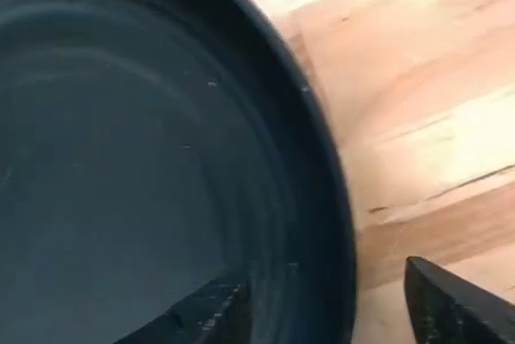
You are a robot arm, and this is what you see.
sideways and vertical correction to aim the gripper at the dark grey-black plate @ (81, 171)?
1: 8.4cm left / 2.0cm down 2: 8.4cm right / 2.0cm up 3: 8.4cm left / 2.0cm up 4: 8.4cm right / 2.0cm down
3
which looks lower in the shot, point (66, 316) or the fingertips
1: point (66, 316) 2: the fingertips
1
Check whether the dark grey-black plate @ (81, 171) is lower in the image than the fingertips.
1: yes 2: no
2
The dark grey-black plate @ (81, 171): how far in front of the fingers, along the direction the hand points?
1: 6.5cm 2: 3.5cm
2
